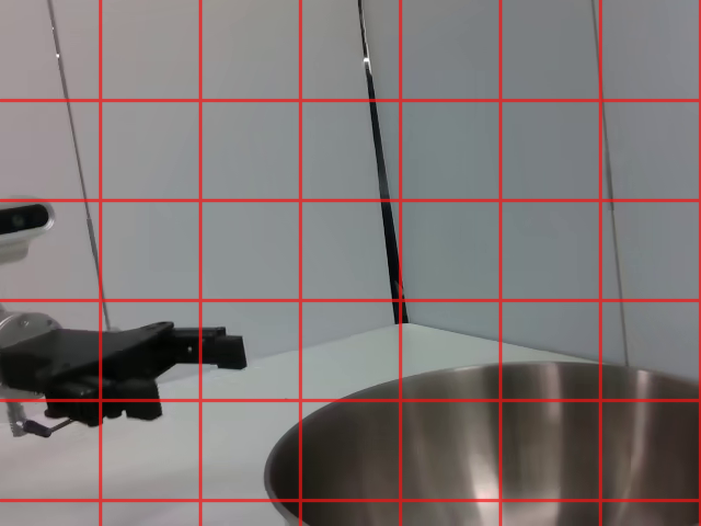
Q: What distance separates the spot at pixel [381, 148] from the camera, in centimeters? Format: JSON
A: {"value_cm": 97.3}
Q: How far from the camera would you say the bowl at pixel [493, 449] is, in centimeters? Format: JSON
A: {"value_cm": 38.2}
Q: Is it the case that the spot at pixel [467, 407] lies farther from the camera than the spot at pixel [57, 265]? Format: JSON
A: {"value": false}
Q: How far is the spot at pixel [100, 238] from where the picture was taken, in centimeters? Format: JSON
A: {"value_cm": 79.4}
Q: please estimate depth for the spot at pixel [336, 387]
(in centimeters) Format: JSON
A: {"value_cm": 72.5}
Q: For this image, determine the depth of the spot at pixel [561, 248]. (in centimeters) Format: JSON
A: {"value_cm": 70.4}
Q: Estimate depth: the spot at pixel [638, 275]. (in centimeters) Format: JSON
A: {"value_cm": 62.6}
